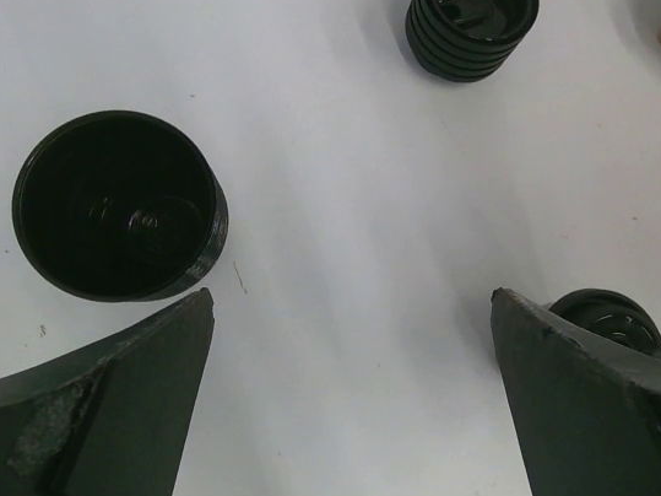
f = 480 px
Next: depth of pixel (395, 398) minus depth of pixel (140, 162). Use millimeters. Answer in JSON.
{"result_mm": 73}

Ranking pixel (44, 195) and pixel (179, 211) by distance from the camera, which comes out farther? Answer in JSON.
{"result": "pixel (179, 211)"}

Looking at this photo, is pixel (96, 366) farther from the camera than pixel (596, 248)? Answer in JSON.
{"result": false}

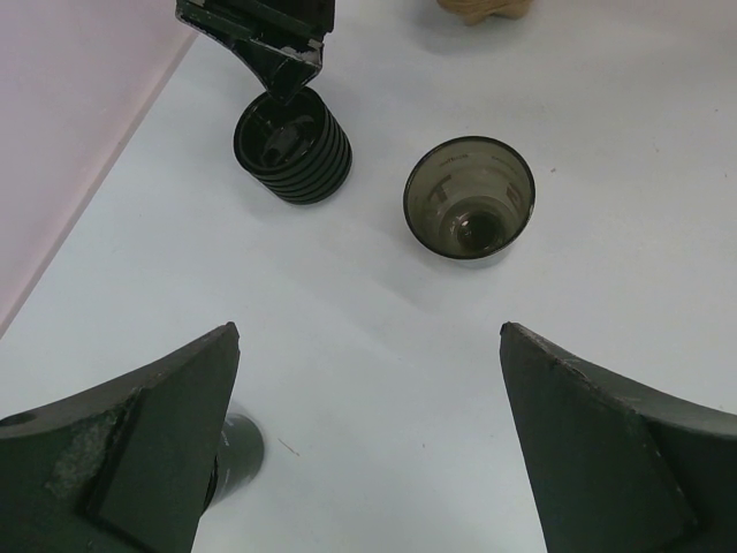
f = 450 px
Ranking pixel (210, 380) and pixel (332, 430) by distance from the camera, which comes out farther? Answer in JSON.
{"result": "pixel (332, 430)"}

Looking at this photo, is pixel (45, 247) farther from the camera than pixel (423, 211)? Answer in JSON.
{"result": true}

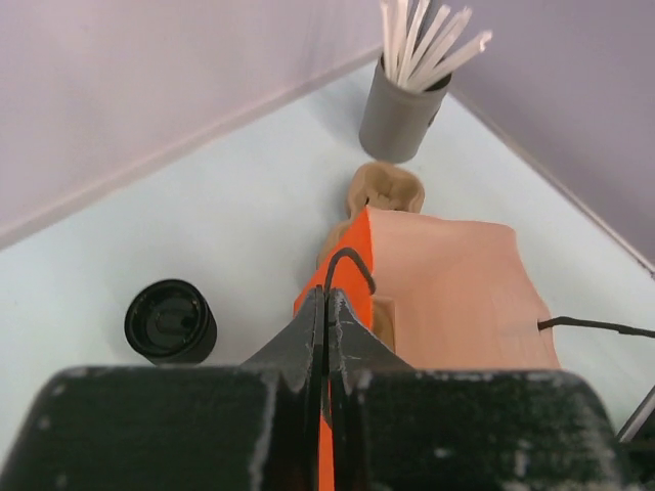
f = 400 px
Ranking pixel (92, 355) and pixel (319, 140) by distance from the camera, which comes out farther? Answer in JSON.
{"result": "pixel (319, 140)"}

